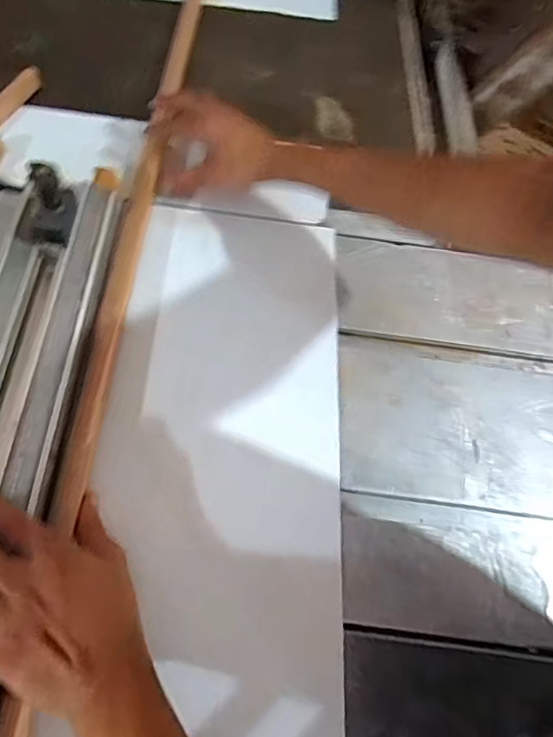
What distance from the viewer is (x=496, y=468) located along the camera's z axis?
20.30 inches

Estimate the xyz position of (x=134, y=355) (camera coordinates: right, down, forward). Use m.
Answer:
(-0.130, -0.014, 0.474)

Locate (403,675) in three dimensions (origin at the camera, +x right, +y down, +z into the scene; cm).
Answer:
(8.5, 21.3, 44.1)

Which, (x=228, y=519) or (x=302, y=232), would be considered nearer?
(x=228, y=519)

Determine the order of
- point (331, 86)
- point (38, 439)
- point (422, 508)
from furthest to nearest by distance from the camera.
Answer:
1. point (331, 86)
2. point (422, 508)
3. point (38, 439)

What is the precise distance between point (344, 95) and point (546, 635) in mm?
616

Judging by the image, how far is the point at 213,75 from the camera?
0.670m

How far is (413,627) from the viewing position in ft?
1.497

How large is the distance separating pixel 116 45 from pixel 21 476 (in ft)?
1.983

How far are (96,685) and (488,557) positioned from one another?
313 millimetres

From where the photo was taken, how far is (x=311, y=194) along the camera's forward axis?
1.781ft

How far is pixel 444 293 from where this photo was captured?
0.573 m

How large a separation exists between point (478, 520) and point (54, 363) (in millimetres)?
382

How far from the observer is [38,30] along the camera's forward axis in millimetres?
641

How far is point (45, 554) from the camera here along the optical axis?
1.135 feet

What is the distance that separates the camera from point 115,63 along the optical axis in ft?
2.223

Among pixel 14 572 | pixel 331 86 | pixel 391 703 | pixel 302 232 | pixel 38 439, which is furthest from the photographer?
pixel 331 86

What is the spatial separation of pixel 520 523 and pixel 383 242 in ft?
0.938

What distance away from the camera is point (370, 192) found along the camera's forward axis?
44.5 centimetres

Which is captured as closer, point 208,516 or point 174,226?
point 208,516

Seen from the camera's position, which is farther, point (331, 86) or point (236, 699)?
point (331, 86)

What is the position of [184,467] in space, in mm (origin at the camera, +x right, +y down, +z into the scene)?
(-80, 80, 456)

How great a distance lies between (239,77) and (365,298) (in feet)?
1.202
